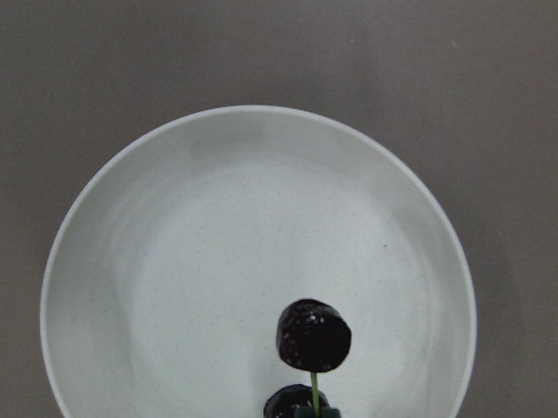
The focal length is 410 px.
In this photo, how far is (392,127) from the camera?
212 mm

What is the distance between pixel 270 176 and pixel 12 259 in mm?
146

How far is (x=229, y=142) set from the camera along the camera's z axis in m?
0.201

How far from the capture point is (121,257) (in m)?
0.208

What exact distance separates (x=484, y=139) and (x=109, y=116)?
0.643ft

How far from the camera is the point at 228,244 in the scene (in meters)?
0.212

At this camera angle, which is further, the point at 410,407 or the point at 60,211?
the point at 60,211

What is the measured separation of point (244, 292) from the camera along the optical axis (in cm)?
21.2

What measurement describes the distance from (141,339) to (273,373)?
0.070 metres

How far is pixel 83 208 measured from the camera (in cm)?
19.2

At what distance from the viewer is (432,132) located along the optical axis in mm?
212

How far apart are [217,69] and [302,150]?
64 mm

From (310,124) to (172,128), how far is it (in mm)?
64

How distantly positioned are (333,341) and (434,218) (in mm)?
77

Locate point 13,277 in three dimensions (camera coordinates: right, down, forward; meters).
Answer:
(-0.142, 0.036, 0.221)

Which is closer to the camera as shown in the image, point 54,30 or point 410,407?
point 410,407

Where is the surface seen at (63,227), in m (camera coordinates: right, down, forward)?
(-0.099, 0.008, 0.190)

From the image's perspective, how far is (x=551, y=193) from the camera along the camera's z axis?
0.689ft

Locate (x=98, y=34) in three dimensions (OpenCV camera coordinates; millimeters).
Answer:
(-96, -93, 218)

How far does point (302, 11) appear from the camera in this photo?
21.4 centimetres
